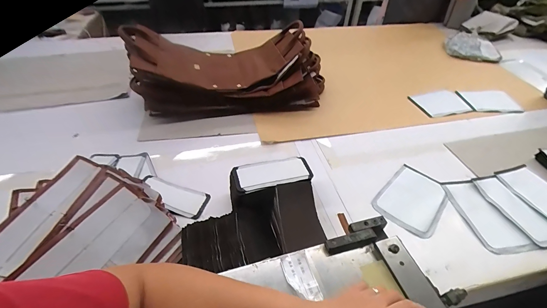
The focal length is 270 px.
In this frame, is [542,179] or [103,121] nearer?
[542,179]

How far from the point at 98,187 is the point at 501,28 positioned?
1762 mm

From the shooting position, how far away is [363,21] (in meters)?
2.432

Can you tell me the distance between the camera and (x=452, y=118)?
34.62 inches

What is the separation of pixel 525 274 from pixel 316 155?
1.568 feet

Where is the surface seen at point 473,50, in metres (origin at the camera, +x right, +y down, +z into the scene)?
(0.869, -0.451, 1.183)

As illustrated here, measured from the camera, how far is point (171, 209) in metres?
0.605

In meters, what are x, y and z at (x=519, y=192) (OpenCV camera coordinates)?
(0.600, 0.093, 0.663)

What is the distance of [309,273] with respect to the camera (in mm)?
388

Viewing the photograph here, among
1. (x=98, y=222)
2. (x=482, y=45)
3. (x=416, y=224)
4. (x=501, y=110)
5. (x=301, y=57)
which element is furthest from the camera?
(x=482, y=45)

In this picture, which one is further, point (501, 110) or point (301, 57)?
point (501, 110)

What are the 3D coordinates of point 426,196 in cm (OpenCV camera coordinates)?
(36.5, 10.2, 65.0)

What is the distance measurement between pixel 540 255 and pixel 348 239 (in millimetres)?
445

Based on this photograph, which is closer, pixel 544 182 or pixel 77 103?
pixel 544 182

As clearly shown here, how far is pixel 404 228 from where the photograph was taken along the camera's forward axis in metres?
0.588

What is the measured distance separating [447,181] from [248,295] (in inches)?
23.79

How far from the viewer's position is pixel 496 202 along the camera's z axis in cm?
63.5

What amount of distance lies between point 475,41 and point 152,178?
1439 mm

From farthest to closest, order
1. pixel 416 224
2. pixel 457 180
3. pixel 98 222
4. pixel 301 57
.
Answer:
pixel 301 57
pixel 457 180
pixel 416 224
pixel 98 222

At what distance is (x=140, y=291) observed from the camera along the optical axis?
0.986 ft

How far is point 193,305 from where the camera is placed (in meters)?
0.297

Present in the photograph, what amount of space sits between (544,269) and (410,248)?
24.9cm

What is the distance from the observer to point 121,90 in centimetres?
99.9
